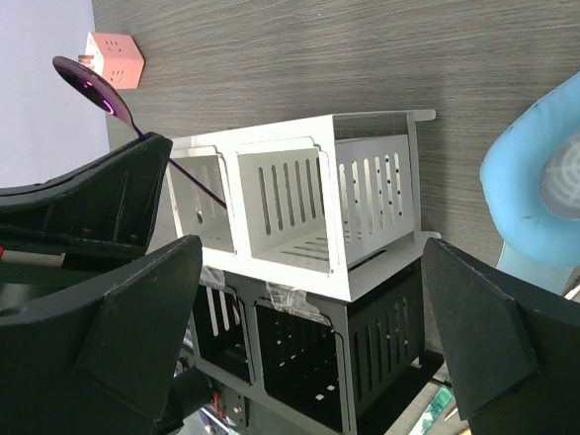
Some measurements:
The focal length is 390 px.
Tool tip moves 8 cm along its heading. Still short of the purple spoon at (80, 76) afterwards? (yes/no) yes
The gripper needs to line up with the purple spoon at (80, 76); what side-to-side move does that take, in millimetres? 145 mm to the left
